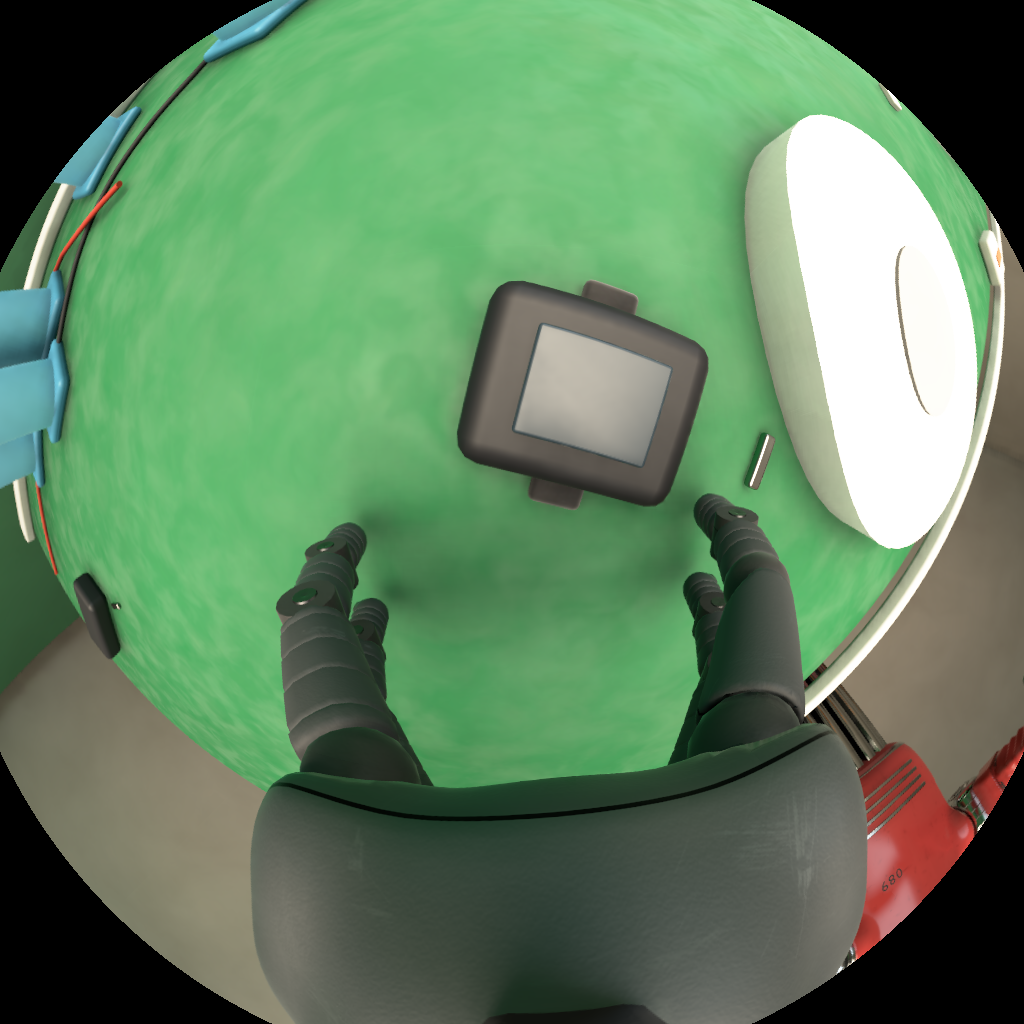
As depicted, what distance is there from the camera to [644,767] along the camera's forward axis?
0.231m

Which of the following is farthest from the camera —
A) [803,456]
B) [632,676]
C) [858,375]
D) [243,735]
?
[243,735]

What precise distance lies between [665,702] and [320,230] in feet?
1.101

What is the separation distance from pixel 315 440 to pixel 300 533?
0.164ft

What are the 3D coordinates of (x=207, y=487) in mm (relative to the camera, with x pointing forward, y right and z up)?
(141, -176, 14)

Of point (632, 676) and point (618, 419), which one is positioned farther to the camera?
point (632, 676)

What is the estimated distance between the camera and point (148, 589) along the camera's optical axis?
174mm

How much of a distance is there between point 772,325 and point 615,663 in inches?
7.61

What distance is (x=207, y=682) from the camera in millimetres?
212

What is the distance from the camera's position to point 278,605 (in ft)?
0.229

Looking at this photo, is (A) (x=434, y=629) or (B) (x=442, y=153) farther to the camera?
(A) (x=434, y=629)

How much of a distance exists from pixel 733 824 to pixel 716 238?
7.33 inches

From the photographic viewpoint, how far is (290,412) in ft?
0.422

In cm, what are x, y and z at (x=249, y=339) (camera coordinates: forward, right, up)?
(11.5, -12.6, 8.3)

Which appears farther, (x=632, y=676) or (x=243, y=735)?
(x=243, y=735)

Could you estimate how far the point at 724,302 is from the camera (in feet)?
0.359

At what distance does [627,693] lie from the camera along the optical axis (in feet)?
0.618

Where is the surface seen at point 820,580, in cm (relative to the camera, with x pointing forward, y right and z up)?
(16.1, 20.9, -4.6)

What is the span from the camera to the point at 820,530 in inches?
5.82

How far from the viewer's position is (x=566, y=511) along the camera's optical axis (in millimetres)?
145

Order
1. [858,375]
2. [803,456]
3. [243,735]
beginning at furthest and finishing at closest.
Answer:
[243,735] → [803,456] → [858,375]

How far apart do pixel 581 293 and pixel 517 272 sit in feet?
0.086

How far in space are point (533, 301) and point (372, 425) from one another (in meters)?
0.081
